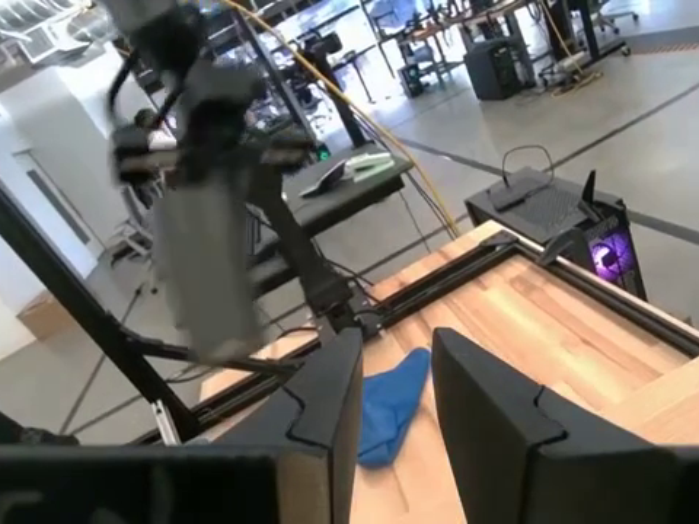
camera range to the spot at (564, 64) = 15.5 ft
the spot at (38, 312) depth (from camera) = 16.6 ft
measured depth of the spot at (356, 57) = 16.7 ft
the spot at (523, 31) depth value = 16.7 ft
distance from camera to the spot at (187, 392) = 3.4 ft
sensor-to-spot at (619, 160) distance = 9.3 ft
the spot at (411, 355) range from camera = 2.7 ft
